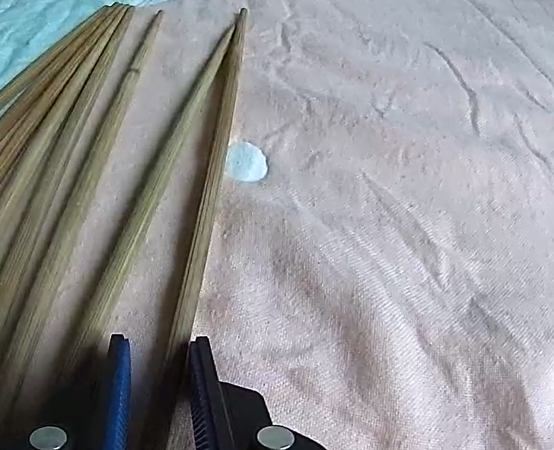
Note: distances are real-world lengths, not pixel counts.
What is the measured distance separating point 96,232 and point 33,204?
0.093ft

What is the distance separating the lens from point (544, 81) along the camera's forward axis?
0.829ft

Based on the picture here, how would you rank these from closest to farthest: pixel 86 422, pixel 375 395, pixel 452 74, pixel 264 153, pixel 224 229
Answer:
1. pixel 86 422
2. pixel 375 395
3. pixel 224 229
4. pixel 264 153
5. pixel 452 74

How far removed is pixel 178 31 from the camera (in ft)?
0.784

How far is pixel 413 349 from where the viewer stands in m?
0.134

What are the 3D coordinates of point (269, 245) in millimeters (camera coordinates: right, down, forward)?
(-2, 7, 153)

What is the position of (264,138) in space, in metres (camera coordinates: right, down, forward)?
(-0.004, -0.035, 0.188)

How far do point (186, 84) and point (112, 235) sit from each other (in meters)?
0.090

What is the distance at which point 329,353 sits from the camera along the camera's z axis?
134 millimetres

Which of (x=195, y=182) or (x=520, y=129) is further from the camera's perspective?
(x=520, y=129)

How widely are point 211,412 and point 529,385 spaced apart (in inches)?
4.19

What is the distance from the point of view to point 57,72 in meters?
0.205

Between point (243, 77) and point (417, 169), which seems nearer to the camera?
point (417, 169)

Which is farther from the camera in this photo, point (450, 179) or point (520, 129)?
point (520, 129)

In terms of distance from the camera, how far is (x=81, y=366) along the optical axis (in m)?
0.118

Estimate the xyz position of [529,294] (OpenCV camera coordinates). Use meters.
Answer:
(0.094, 0.024, 0.153)

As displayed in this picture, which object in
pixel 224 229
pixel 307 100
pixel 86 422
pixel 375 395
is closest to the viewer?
pixel 86 422

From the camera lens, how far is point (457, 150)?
19.6 centimetres

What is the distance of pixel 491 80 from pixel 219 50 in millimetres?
154

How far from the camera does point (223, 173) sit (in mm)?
172

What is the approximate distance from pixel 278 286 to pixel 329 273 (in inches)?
0.66

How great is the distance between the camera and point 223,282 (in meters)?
0.144

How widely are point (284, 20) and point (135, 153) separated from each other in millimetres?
137
